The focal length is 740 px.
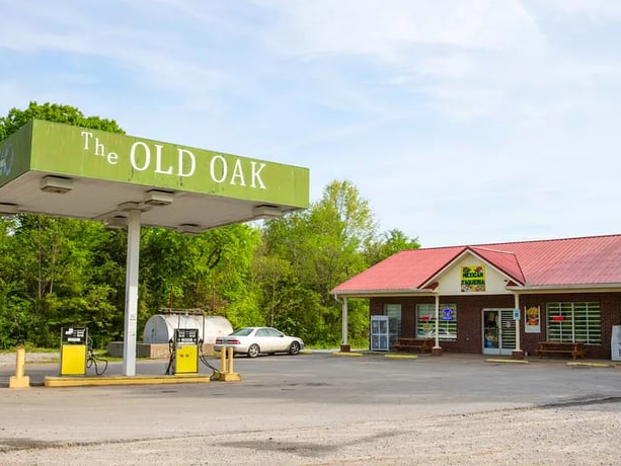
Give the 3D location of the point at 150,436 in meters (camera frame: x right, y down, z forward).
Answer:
(-2.13, 2.70, 9.88)

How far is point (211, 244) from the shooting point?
44.6m

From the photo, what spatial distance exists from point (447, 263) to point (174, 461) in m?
26.4

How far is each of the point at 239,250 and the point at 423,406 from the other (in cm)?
3250

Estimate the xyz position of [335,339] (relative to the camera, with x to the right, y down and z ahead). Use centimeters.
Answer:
(188, 794, 5531)

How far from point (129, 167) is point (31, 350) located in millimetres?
23296

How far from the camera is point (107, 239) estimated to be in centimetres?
4352

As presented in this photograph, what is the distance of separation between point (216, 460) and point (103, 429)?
3.00 meters

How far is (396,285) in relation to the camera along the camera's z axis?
3538 centimetres

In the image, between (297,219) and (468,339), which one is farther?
(297,219)

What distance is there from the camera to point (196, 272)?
44.2 metres

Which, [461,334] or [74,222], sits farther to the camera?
[74,222]

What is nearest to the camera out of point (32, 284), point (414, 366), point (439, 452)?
point (439, 452)

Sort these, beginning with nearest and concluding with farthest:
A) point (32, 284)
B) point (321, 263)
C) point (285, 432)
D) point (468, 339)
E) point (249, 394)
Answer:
point (285, 432) → point (249, 394) → point (468, 339) → point (32, 284) → point (321, 263)

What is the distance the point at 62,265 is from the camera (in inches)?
1609

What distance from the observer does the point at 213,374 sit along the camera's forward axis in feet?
68.0

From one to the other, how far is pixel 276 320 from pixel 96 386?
120ft

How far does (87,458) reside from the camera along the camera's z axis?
26.9 ft

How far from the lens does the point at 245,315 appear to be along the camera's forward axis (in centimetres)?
4778

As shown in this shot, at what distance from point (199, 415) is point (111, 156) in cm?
697

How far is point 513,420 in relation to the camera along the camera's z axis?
11.5m

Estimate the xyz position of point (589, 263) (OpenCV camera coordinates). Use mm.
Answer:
(11588, 1285, 30961)

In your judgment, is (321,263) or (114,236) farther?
(321,263)
